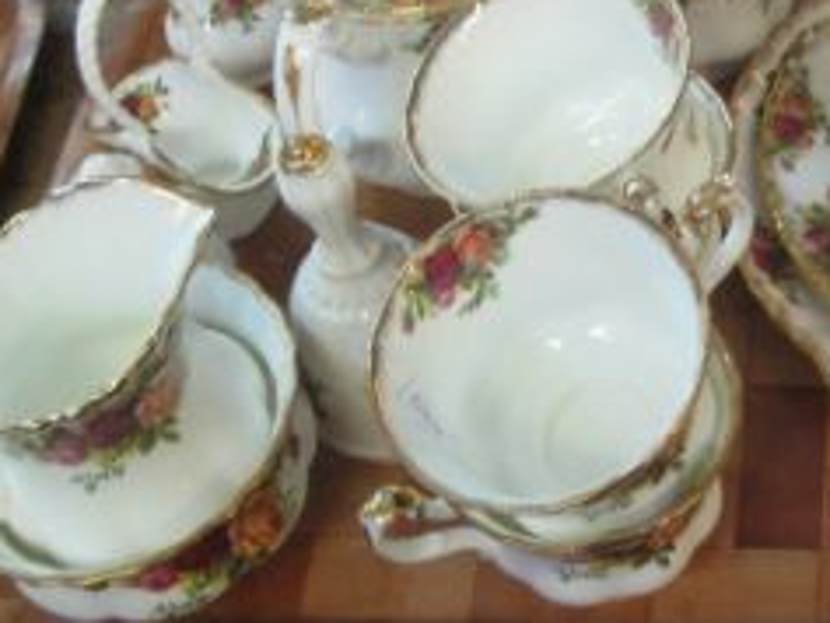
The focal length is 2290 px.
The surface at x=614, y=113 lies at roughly 75.3 cm from the camera.
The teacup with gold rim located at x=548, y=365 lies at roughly 70.6 cm from the camera.
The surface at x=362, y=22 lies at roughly 73.9 cm from the camera.
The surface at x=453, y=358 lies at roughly 68.6 cm from the camera.
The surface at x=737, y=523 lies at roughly 72.7 cm from the camera.
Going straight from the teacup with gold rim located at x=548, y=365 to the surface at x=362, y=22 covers 12.9 cm.
